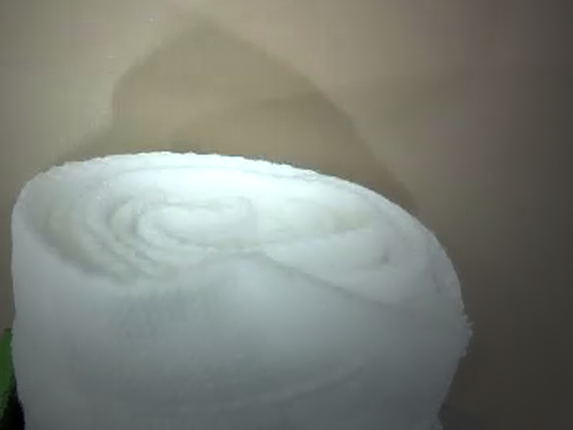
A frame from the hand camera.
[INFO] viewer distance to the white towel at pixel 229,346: 86 mm.
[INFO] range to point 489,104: 131 mm.
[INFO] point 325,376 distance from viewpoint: 89 mm.
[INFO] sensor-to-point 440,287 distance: 108 mm.
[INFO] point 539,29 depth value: 123 mm.
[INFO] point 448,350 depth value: 100 mm.
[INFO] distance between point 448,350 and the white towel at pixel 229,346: 39 mm.
